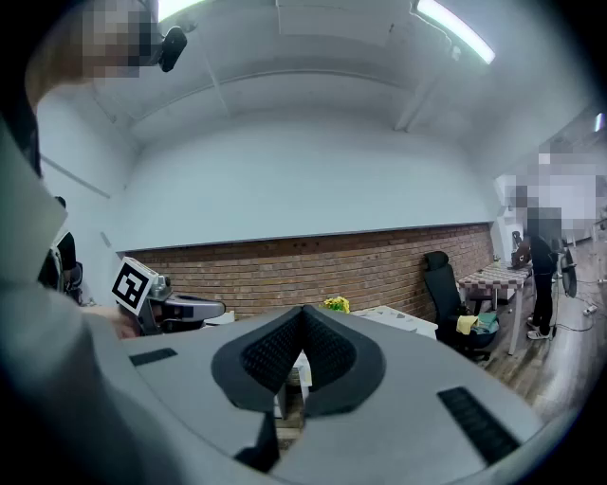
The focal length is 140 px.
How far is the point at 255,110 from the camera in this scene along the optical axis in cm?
135.5

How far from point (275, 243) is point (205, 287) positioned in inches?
29.81

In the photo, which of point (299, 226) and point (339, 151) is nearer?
point (299, 226)

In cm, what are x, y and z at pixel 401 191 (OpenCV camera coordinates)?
(94.9, -47.3, 122.3)

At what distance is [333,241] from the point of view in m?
1.232

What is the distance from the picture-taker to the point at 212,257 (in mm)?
1155

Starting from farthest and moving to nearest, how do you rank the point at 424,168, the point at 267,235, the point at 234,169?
the point at 424,168 > the point at 234,169 > the point at 267,235

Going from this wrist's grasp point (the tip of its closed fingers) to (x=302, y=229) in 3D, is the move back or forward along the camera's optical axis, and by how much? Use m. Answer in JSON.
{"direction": "forward", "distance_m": 0.990}

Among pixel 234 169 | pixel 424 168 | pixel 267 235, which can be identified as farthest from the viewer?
pixel 424 168

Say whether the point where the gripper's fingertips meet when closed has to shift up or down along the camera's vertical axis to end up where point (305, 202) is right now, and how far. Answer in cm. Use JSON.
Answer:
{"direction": "up", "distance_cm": 35.8}

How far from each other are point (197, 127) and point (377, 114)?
2388 millimetres

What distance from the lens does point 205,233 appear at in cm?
105.6

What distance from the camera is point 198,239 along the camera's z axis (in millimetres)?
1044

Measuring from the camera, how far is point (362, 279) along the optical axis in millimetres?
1170

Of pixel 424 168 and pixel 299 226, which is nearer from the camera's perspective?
pixel 299 226

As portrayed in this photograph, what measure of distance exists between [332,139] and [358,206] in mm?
790

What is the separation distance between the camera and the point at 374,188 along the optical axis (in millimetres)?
1210

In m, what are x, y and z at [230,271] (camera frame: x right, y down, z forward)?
(-0.641, 0.274, 1.140)

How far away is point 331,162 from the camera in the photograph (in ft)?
4.076

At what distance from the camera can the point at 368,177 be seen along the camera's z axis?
1231 mm

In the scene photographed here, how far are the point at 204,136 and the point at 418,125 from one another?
3.006m

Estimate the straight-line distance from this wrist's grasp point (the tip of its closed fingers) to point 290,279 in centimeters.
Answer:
108.6

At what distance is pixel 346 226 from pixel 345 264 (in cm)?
32.7

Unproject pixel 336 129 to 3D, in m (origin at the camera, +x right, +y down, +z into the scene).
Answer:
(0.342, -1.228, 1.346)

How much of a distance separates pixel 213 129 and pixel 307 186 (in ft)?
4.630

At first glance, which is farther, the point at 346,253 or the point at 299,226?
the point at 346,253

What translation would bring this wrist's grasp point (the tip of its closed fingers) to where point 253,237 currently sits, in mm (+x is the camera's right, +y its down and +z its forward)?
(-391, -71, 961)
